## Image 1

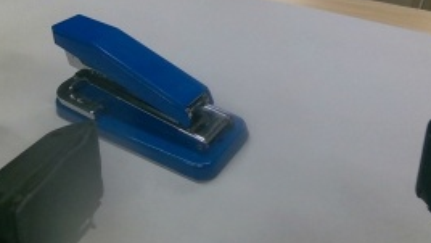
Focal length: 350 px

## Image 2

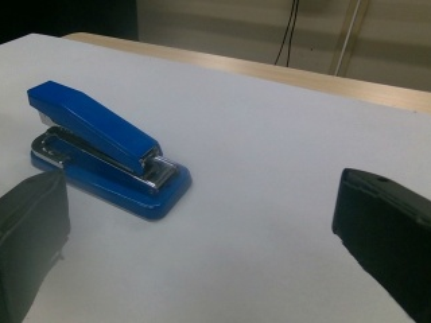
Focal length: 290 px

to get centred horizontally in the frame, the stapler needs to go right.
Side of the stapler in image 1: left.
